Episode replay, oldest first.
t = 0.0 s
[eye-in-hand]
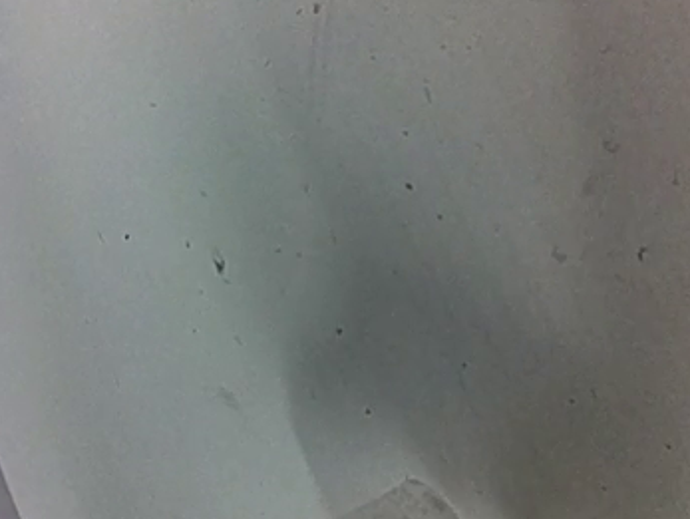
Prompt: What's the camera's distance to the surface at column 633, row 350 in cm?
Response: About 8.4 cm.

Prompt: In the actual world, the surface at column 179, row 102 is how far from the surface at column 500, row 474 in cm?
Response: I get 10.4 cm.

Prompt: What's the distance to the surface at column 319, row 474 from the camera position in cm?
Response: Estimated at 13.9 cm.

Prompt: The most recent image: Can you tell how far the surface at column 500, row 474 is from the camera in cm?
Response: It's 10.4 cm away.

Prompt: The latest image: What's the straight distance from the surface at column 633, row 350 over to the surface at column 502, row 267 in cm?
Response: About 2.3 cm apart.

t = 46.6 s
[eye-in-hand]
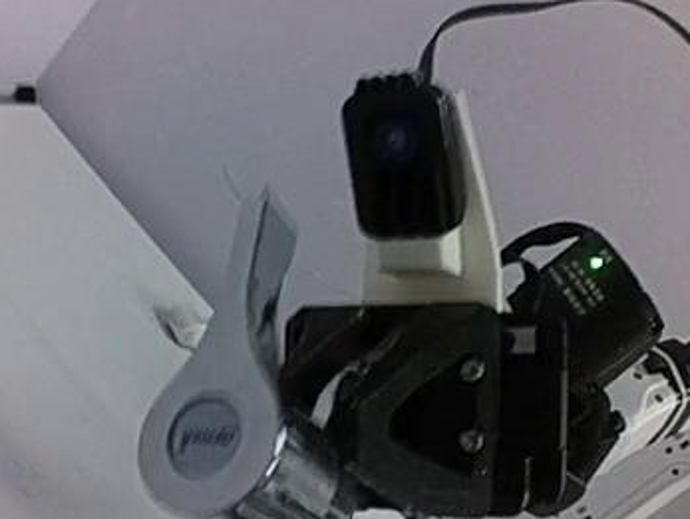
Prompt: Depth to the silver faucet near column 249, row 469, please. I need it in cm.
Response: Around 14.1 cm.

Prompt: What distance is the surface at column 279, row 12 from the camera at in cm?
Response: It's 73.6 cm away.

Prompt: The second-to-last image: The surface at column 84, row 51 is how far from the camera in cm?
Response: It's roughly 18.0 cm from the lens.

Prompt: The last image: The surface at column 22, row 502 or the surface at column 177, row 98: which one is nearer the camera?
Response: Pretty sure it's the surface at column 22, row 502.

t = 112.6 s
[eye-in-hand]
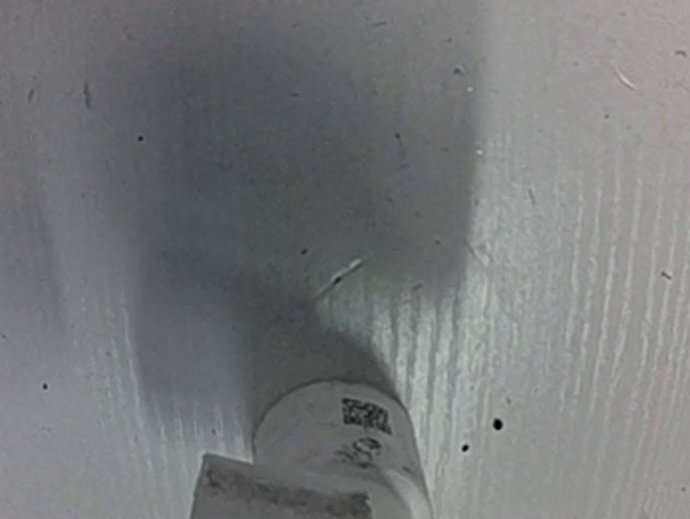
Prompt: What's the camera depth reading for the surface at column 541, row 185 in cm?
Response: Approximately 13.6 cm.

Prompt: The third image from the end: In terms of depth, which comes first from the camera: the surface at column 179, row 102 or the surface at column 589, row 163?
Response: The surface at column 589, row 163 is closer to the camera.

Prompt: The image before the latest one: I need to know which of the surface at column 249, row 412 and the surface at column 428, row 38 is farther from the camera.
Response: That would be the surface at column 428, row 38.

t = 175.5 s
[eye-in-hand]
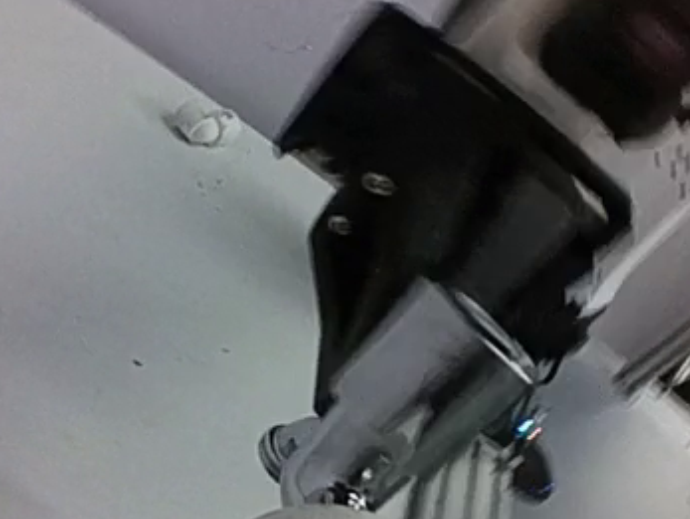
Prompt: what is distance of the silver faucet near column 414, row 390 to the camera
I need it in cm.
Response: 15.6 cm, roughly.

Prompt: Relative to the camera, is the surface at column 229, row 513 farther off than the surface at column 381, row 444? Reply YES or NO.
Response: YES

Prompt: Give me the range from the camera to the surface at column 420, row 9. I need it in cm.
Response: The depth is 70.8 cm.

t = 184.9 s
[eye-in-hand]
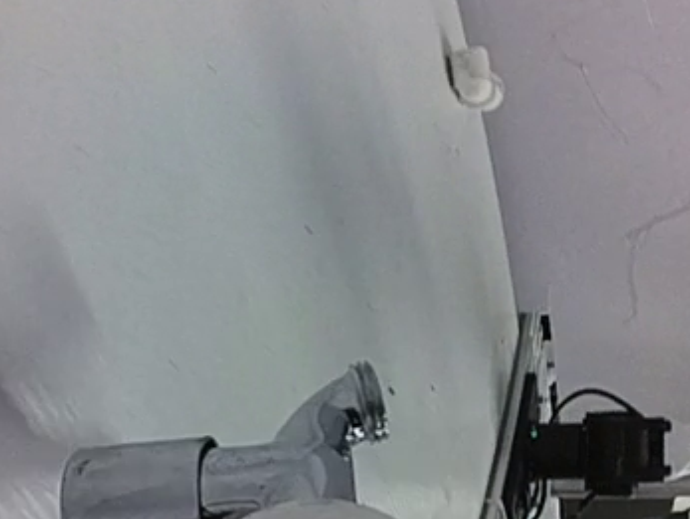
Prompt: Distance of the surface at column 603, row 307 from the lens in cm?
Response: That's 78.5 cm.

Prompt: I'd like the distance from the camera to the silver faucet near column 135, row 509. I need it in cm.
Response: That's 13.3 cm.

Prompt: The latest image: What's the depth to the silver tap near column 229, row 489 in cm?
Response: Approximately 12.8 cm.

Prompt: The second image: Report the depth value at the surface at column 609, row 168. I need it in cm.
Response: 67.5 cm from the camera.

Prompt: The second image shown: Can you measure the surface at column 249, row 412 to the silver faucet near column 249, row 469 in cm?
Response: Somewhere around 1.3 cm.

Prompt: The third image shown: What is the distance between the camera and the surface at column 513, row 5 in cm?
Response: About 12.3 cm from the camera.

